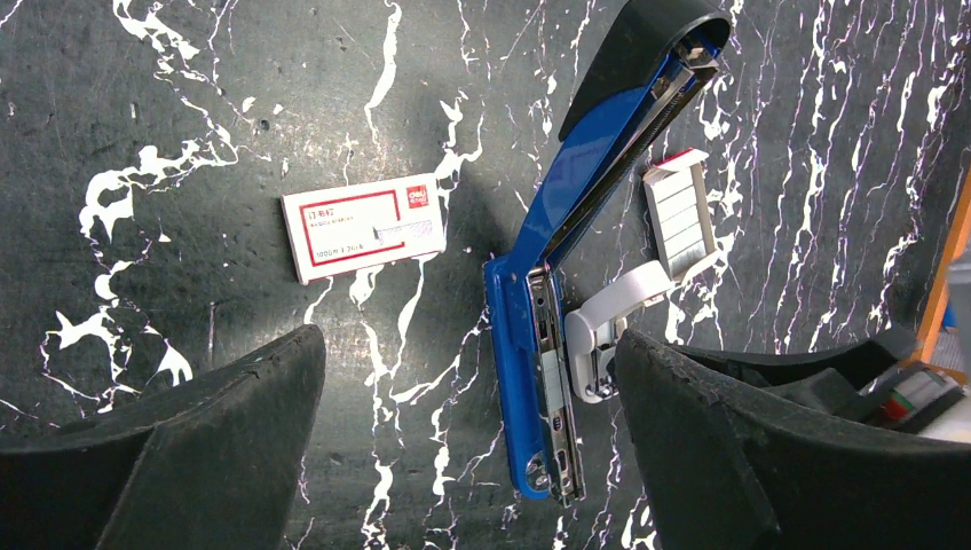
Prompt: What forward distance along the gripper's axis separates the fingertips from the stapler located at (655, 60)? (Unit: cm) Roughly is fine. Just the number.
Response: 6

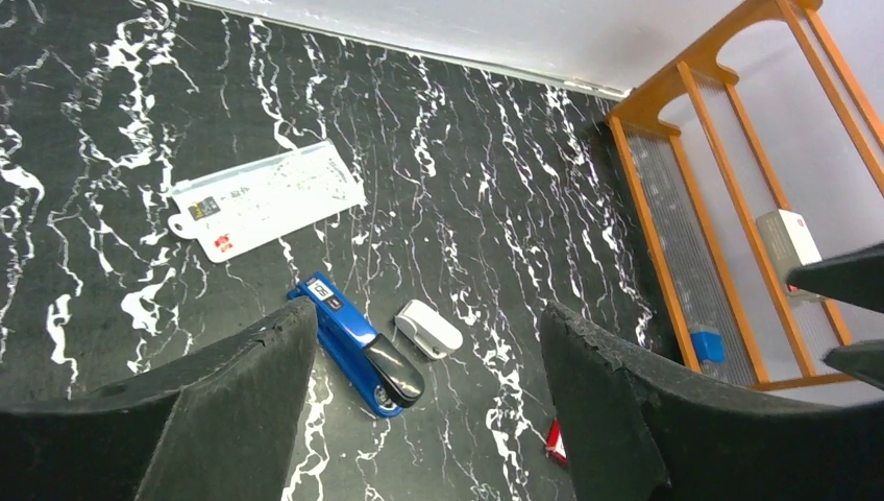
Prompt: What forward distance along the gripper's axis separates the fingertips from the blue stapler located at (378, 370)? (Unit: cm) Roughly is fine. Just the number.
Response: 9

